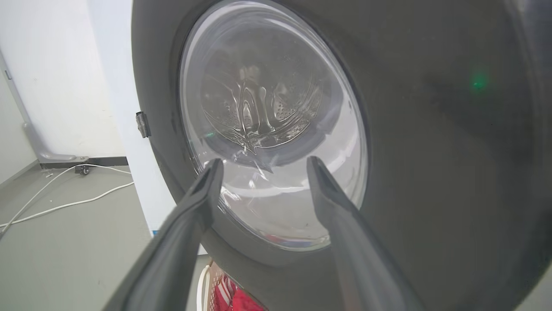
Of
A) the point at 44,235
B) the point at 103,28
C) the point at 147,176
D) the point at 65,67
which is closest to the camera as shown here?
the point at 103,28

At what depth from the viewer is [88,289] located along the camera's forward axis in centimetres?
54.6

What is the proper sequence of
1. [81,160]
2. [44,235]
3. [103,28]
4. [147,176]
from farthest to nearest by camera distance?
[81,160], [44,235], [147,176], [103,28]

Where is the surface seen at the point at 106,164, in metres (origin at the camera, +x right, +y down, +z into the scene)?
(-0.844, 0.079, 1.057)

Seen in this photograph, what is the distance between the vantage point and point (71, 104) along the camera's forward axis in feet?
2.93

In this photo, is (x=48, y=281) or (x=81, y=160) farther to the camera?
(x=81, y=160)

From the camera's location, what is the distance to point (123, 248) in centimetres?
66.5

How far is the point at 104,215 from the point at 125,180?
0.728 feet

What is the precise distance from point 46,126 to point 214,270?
105.8 cm

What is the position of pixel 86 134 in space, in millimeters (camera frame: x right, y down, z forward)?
(-872, -66, 968)

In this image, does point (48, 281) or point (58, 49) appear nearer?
point (48, 281)

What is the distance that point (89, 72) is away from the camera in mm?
848

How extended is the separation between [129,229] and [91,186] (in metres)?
0.38

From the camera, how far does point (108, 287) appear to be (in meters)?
0.55

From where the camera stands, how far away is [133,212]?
802 millimetres

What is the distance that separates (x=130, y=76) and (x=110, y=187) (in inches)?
30.86

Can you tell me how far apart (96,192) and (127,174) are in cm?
14.1

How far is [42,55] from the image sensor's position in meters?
0.78

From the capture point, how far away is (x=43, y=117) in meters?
0.89

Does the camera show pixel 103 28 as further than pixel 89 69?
No

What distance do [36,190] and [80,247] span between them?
18.73 inches

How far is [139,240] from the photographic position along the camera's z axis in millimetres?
693

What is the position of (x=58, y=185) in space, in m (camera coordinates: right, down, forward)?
(-0.963, 0.161, 0.913)
